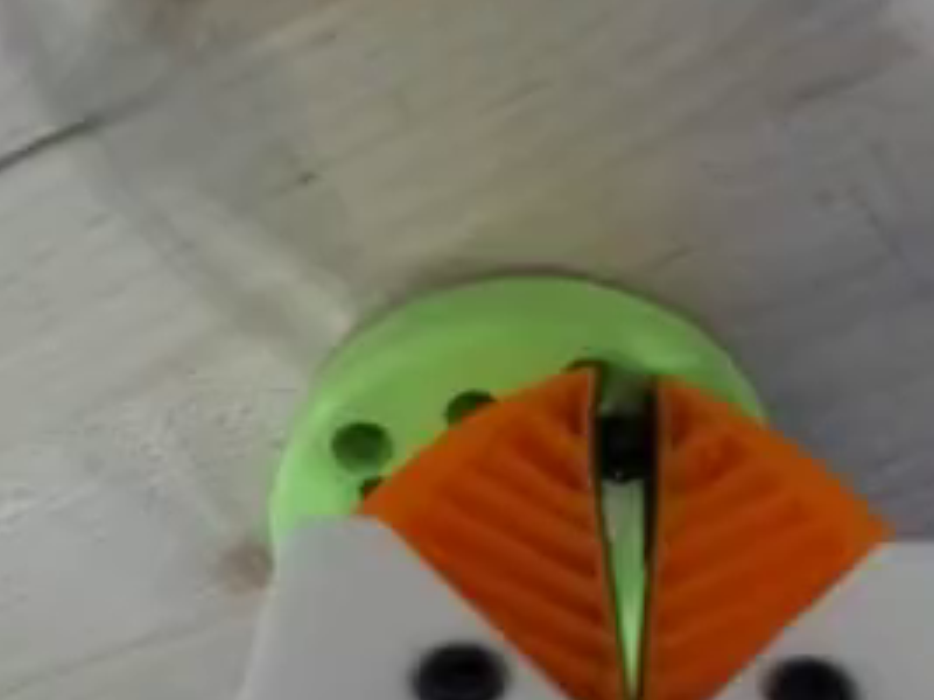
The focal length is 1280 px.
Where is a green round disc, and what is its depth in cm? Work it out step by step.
Position in the image: (491, 337)
Edges: (293, 433), (699, 329)
Apparent size = √((699 − 293)² + (433 − 329)²) = 419 px
Actual size ≈ 6.8 cm
Distance = focal length × actual size ÷ apparent size = 1280 × 6.8 ÷ 419 = 20.8 cm
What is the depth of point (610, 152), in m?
0.205
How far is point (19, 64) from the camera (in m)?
0.197
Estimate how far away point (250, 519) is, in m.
0.237
